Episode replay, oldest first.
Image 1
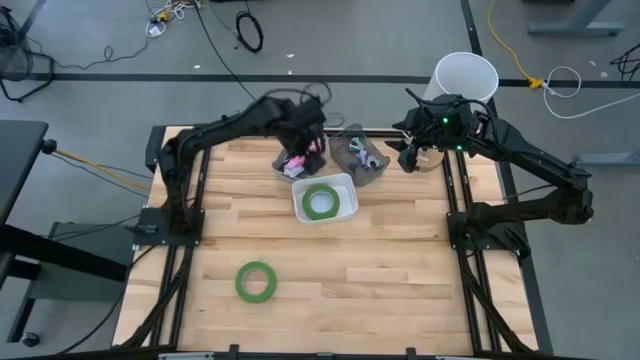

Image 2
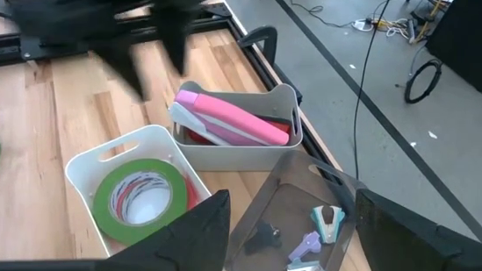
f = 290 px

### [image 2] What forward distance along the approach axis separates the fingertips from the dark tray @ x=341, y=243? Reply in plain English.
Along where the gripper points, the separation between its tips and the dark tray @ x=341, y=243 is 0.242 metres.

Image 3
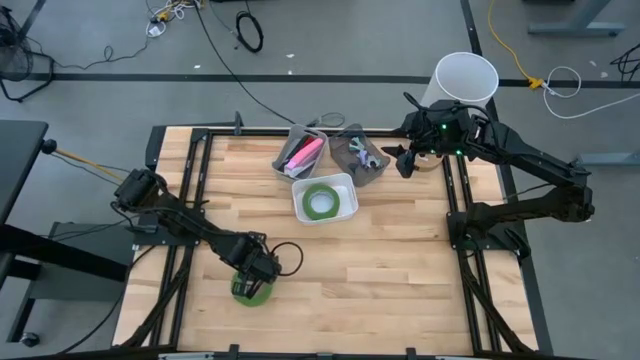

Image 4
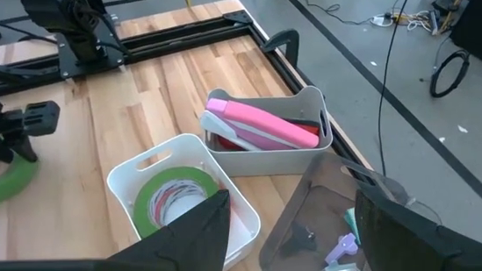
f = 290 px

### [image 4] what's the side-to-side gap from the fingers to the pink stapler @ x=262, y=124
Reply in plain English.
For the fingers to line up with the pink stapler @ x=262, y=124, the hand should shift 0.021 metres left.

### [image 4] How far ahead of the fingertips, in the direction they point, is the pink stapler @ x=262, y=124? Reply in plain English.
The along-axis distance from the fingertips to the pink stapler @ x=262, y=124 works out to 0.311 metres.

